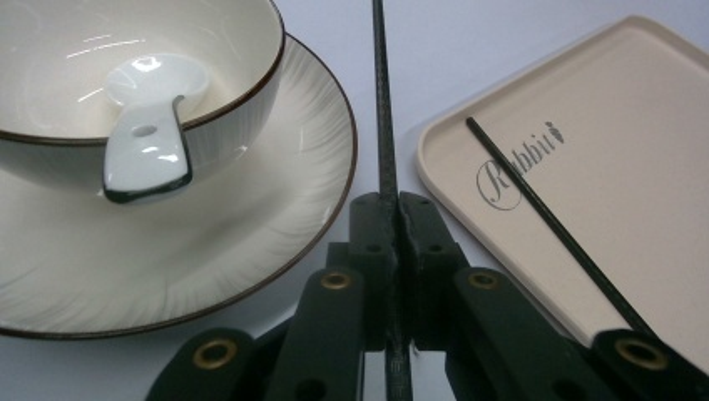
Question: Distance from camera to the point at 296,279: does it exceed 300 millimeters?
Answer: no

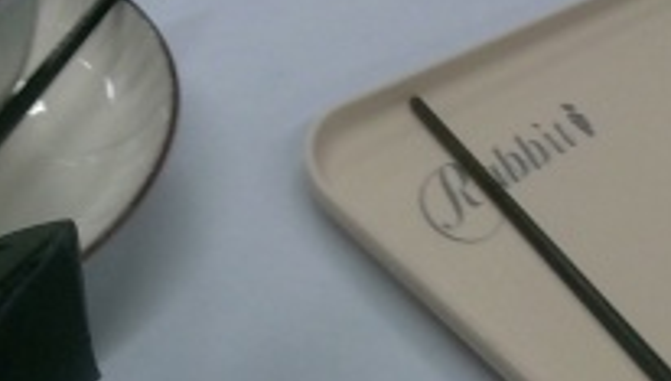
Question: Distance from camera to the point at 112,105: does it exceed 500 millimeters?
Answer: no

